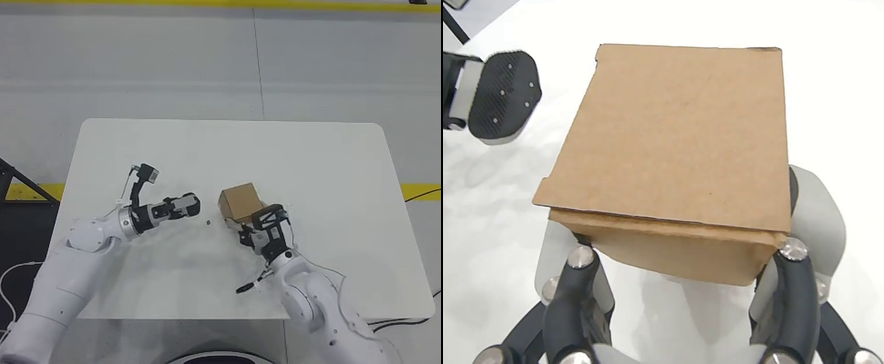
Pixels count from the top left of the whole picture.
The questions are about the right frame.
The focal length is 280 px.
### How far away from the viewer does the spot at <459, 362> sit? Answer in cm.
Around 20.4cm.

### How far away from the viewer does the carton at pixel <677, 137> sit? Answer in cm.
Around 9.9cm.

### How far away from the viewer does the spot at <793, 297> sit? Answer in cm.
Around 7.5cm.

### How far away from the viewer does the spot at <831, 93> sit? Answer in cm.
Around 23.9cm.

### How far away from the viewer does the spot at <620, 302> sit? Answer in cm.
Around 19.8cm.

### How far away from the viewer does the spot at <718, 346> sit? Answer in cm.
Around 17.1cm.

